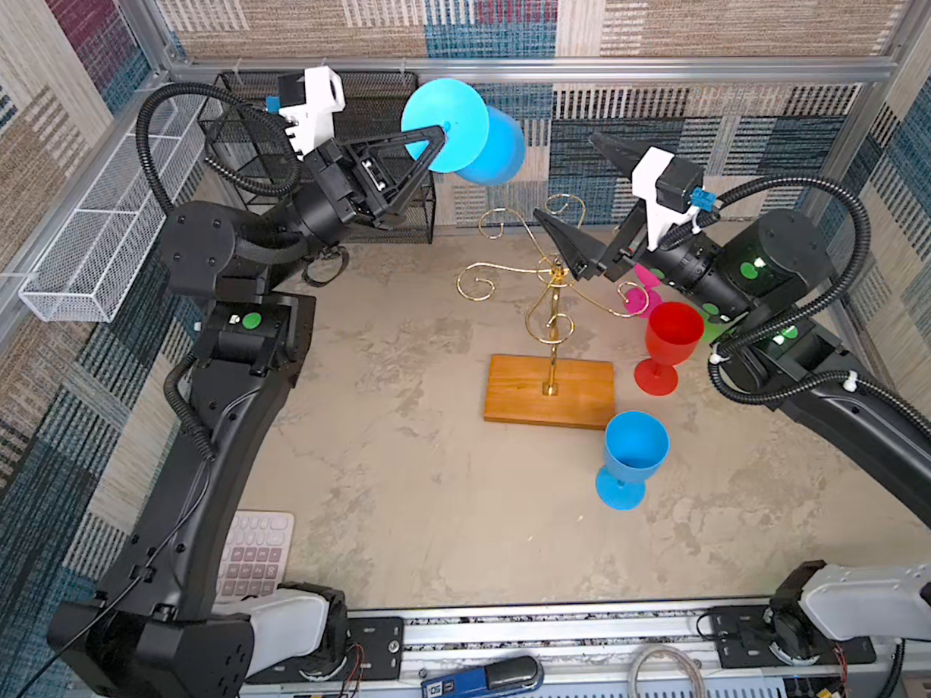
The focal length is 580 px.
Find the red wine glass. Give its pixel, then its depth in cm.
(672, 338), 85.4 cm
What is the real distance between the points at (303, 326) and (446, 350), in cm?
55.8
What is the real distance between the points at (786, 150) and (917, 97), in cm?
24.0
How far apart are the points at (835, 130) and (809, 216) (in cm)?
19.7
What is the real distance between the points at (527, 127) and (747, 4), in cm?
40.8
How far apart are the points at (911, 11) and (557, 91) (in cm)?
56.1
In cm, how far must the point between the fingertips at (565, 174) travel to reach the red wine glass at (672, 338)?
40.7
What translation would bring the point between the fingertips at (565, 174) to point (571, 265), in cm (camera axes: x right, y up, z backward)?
0.6, -8.7, 0.1
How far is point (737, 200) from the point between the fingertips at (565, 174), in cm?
16.5
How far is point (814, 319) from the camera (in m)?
0.511
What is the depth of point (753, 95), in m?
1.037
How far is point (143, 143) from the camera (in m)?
0.519
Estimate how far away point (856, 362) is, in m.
0.486
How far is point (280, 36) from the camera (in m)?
0.924
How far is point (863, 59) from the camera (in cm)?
96.5
